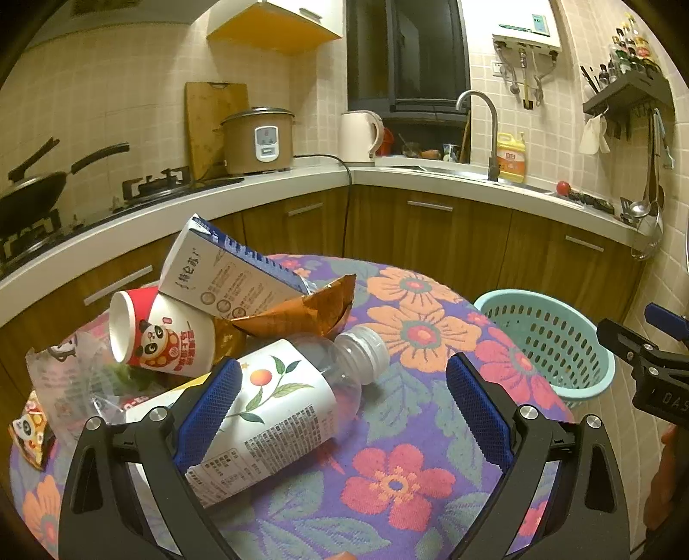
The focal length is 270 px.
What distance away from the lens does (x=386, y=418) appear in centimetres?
17.2

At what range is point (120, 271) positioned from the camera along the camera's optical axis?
1.062 ft

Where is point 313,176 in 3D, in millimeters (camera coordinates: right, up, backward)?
(-81, 292, -676)

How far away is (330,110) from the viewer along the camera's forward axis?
1198 millimetres

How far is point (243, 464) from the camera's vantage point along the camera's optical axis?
0.100 m

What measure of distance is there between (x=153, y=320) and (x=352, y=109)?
5.288 ft

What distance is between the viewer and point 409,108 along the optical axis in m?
1.172

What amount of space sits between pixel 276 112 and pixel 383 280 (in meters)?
0.754

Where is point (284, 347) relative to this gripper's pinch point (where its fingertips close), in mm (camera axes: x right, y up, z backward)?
(-34, -2, -21)

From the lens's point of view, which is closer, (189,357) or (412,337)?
(189,357)

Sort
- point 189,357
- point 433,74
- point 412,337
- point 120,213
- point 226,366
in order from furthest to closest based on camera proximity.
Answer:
point 433,74, point 120,213, point 412,337, point 189,357, point 226,366

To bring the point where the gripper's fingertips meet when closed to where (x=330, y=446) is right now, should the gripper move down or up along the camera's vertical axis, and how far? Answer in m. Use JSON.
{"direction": "down", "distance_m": 0.073}

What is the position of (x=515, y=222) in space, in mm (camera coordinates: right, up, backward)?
(489, 177, -627)

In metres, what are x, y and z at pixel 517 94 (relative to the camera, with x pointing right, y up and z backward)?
(0.818, 0.894, -0.793)

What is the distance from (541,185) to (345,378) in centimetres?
130.6

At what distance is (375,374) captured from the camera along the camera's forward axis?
0.173 meters

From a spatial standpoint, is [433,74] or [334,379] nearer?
[334,379]

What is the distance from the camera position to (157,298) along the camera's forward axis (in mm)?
152

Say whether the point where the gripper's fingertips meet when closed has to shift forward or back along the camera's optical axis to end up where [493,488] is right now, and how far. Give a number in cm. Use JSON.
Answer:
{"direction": "back", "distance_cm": 2.1}

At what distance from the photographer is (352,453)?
0.148 meters

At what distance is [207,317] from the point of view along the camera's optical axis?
18.6 centimetres

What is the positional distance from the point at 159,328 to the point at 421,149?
1434 millimetres

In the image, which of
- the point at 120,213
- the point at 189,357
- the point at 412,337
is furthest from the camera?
the point at 120,213

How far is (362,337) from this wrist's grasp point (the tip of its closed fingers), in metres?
0.049

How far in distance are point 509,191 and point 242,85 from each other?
117.0cm

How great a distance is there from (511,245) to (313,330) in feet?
2.359

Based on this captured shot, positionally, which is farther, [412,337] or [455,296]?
[455,296]
